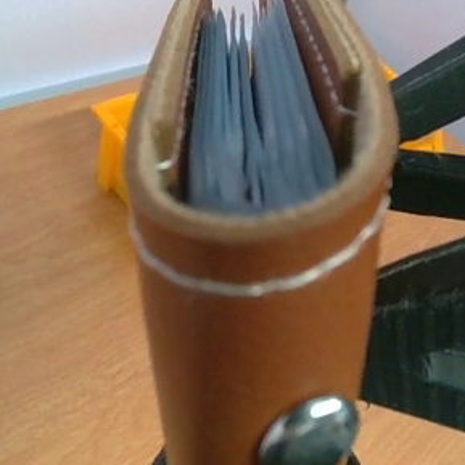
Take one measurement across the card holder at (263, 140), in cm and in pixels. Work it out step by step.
True size ≈ 1.7 cm
Edge pixels: (138, 265), (372, 301)
Apparent size = √((372 - 138)² + (301 - 265)²) = 237 px
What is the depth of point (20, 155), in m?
0.604
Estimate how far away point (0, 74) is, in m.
0.649
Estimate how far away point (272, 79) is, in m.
0.061
